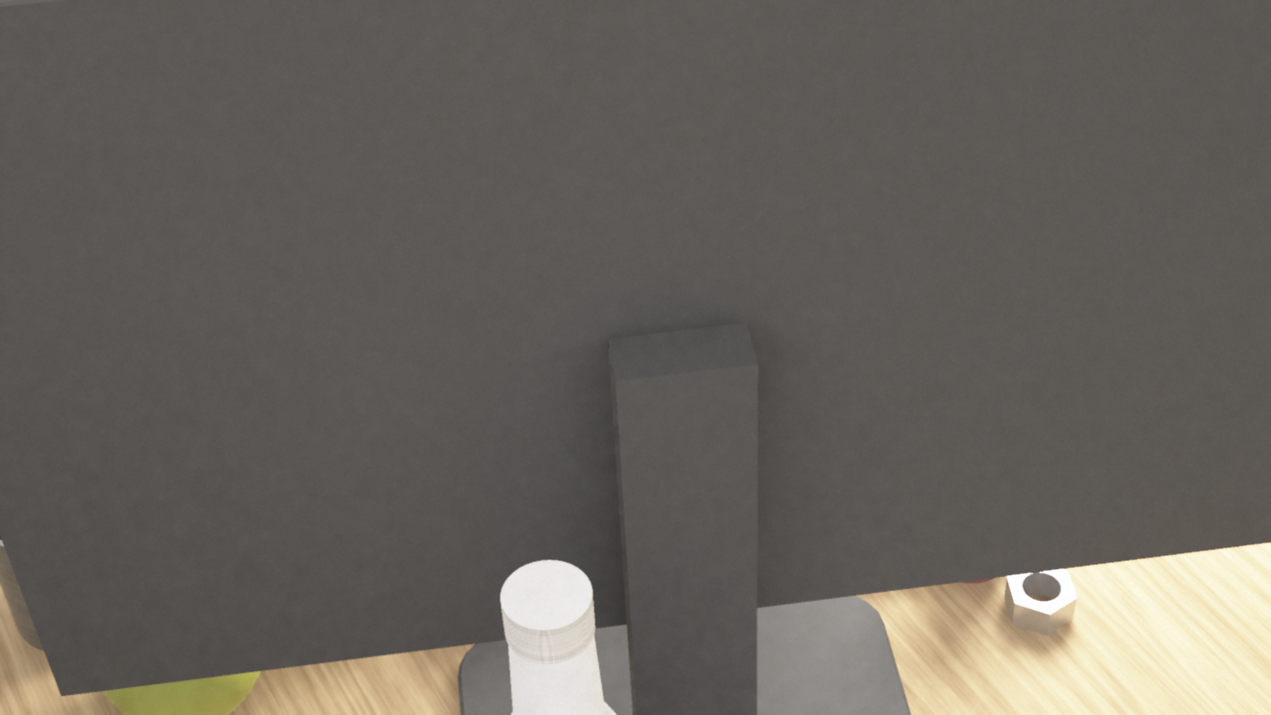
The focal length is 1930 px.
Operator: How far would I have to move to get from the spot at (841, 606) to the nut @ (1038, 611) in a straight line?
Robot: 0.100 m
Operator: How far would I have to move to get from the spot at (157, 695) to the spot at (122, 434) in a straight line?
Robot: 0.215 m
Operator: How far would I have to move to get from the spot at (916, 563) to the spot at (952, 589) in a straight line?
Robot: 0.159 m
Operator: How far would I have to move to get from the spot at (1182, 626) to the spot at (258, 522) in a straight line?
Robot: 0.484 m
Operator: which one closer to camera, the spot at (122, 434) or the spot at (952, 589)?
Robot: the spot at (122, 434)
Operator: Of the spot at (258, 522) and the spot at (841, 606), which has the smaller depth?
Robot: the spot at (258, 522)
